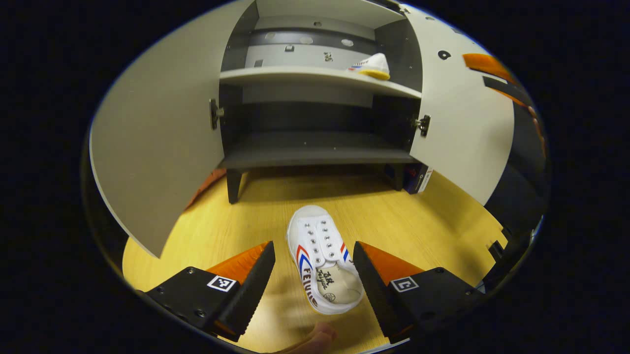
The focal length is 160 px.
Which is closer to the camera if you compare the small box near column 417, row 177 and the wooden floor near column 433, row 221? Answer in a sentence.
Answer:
Comparing how far the small box near column 417, row 177 and the wooden floor near column 433, row 221 are from the camera, the nearer is the wooden floor.
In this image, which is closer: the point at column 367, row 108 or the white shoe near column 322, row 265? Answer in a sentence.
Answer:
The point at column 367, row 108 and the white shoe near column 322, row 265 differ in depth, and the closer of them is the white shoe near column 322, row 265.
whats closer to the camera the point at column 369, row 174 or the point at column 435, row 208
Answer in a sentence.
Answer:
Of the point at column 435, row 208 and the point at column 369, row 174, the one nearer the lens is the point at column 435, row 208.
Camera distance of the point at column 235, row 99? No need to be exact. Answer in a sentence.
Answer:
The distance between the lens and the point at column 235, row 99 is 12 inches.
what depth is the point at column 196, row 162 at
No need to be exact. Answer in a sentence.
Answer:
From the lens, the point at column 196, row 162 is about 6 inches away.
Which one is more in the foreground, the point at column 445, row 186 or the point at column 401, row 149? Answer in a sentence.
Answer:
Between the point at column 445, row 186 and the point at column 401, row 149, the lens is nearest to the point at column 401, row 149.
